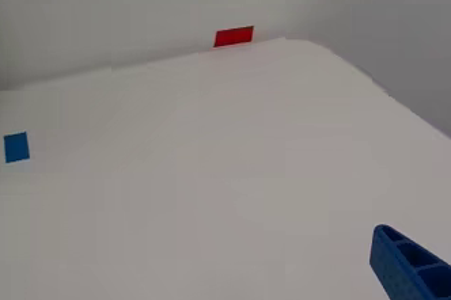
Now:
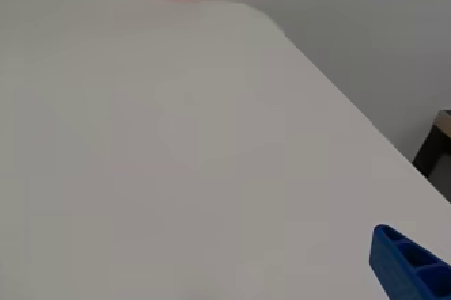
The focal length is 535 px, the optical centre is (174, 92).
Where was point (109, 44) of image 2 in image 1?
[175, 118]
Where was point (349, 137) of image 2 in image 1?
[439, 168]
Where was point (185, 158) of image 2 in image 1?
[274, 232]
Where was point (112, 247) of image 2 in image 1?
out of view
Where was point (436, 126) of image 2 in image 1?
out of view
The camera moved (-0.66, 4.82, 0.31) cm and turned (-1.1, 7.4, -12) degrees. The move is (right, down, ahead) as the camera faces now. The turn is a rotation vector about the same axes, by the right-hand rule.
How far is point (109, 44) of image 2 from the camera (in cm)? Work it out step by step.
In image 1: (175, 118)
Lens distortion: small
Without the rotation = (175, 118) rotated by (1.1, -7.4, 12) degrees = (102, 100)
Disparity in y = 100 - 44 = 56 px
Pixels from centre = 100 - 92 = 8 px
Depth = (focal length × move down - pixels from centre × move ahead) / disparity = (535 × 4.82 - 8 × 0.31) / 56 = (2578.7 - 2.48) / 56 = 2576.22 / 56 = 46.0 cm
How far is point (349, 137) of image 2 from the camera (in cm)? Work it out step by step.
In image 1: (439, 168)
Lens distortion: small
Without the rotation = (439, 168) rotated by (1.1, -7.4, 12) degrees = (339, 198)
Disparity in y = 198 - 137 = 61 px
Pixels from centre = 198 - 92 = 106 px
Depth = (focal length × move down - pixels from centre × move ahead) / disparity = (535 × 4.82 - 106 × 0.31) / 61 = (2578.7 - 32.86) / 61 = 2545.84 / 61 = 41.7 cm
